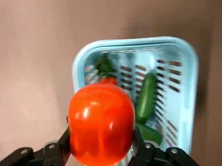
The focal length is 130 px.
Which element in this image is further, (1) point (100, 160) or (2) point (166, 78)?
(2) point (166, 78)

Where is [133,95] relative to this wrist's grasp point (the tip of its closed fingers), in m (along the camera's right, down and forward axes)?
(0.070, -0.020, 0.226)

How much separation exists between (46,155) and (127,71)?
301 mm

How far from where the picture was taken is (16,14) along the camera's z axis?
1.092ft

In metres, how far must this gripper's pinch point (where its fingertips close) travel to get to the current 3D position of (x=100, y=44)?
0.125

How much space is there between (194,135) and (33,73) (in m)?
0.513

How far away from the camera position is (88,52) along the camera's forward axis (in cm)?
21.0

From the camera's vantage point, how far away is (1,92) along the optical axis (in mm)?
380

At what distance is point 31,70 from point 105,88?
325 mm

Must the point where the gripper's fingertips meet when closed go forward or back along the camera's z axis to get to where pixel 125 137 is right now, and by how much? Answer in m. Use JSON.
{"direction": "back", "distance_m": 0.035}

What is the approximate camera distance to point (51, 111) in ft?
1.294

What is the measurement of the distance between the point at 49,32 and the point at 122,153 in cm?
34.0

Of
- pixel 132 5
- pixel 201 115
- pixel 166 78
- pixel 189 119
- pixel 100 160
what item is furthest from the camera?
pixel 201 115

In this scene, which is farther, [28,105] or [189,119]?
[28,105]

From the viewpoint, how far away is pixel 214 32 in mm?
346

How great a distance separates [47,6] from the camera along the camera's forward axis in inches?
12.94

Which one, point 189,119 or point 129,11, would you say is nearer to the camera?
point 189,119

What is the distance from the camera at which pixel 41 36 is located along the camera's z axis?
34.5 cm

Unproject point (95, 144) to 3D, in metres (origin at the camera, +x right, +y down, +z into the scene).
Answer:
(-0.014, 0.052, 0.114)

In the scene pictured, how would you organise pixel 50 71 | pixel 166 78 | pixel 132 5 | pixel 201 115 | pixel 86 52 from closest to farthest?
pixel 86 52
pixel 166 78
pixel 132 5
pixel 50 71
pixel 201 115

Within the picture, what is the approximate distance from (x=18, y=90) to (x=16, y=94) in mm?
13

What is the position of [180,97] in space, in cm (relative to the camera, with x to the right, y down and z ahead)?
(12.9, 2.7, 25.0)

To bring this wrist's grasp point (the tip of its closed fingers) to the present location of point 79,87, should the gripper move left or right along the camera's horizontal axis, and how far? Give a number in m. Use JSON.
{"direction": "left", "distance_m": 0.045}

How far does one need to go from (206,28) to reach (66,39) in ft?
1.195

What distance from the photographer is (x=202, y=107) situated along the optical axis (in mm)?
394

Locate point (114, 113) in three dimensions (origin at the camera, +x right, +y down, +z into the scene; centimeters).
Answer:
(0.2, 2.5, 11.2)

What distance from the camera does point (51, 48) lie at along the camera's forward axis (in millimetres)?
353
